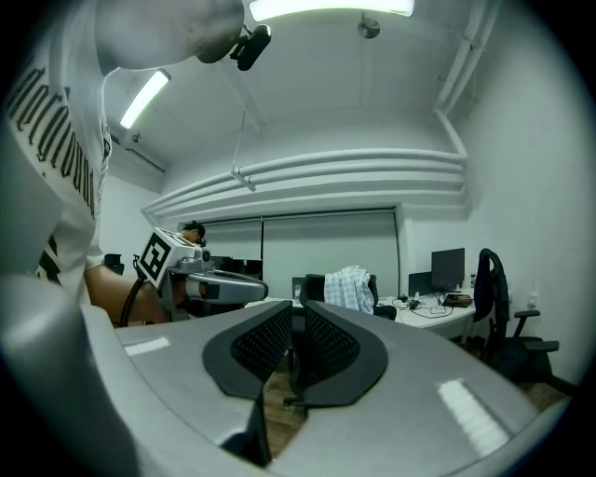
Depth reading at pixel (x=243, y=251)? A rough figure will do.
It's about 2.0m away.
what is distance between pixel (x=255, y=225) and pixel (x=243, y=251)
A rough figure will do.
About 0.4m.
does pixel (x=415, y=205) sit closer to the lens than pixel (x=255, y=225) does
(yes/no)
yes
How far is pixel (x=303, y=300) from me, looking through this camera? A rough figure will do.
Around 0.6m.
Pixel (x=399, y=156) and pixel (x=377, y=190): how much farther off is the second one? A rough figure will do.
Estimated 0.6m.
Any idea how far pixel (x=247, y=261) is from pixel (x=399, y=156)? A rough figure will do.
Around 2.1m.
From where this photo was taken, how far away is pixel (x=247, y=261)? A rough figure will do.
Depth: 1.9m.
